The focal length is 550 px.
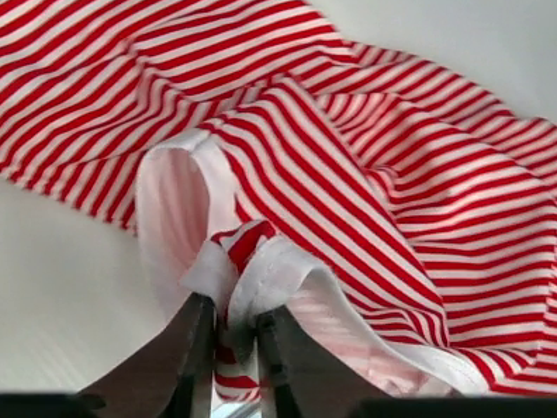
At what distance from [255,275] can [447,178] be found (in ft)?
0.718

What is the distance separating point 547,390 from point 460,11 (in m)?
0.253

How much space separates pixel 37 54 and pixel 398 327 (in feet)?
0.769

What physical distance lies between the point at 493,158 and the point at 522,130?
1.76 inches

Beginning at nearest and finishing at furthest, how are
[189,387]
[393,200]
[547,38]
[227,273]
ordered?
1. [189,387]
2. [227,273]
3. [393,200]
4. [547,38]

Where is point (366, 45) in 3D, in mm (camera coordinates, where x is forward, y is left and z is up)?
(364, -56, 105)

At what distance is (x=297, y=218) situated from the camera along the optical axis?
0.277 metres

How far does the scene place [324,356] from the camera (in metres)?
0.097

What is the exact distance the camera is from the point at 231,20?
0.323 meters

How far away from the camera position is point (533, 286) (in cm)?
31.9

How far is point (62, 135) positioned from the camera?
0.289m

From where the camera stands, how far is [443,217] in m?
0.322

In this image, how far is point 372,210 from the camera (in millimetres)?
289

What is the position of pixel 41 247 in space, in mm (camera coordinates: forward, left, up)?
(303, 135, -22)

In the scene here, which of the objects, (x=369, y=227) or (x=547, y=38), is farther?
(x=547, y=38)

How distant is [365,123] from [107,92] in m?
0.145

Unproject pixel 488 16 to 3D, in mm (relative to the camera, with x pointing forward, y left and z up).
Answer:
(393, -145, 133)

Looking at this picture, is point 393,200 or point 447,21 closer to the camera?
point 393,200

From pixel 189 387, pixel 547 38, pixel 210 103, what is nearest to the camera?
pixel 189 387

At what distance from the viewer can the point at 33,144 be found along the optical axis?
28.5cm

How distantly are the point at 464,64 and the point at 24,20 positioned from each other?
0.278 m

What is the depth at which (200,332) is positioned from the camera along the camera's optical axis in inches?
4.25

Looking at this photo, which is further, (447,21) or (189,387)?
(447,21)
